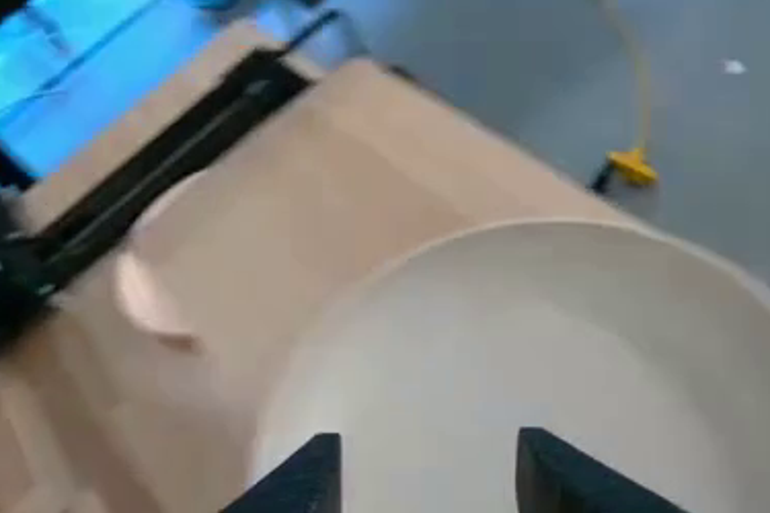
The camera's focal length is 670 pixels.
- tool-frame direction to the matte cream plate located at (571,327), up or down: down
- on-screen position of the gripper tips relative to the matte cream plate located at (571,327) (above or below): below
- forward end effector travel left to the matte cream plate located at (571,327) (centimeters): 16.3
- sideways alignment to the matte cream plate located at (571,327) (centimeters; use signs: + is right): 7.3
